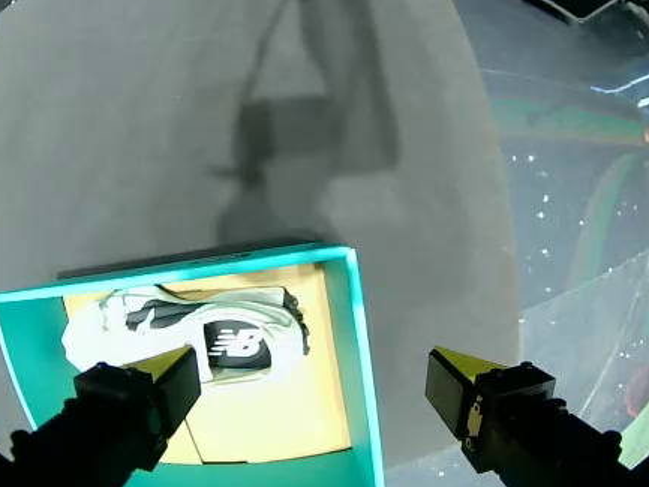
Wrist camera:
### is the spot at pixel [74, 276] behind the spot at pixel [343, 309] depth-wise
yes

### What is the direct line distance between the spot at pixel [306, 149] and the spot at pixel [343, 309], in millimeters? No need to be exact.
Approximately 195 mm.

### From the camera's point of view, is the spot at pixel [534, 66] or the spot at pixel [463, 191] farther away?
I'd go with the spot at pixel [534, 66].

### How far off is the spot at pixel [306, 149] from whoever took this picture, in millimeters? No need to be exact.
Maybe 363 mm.

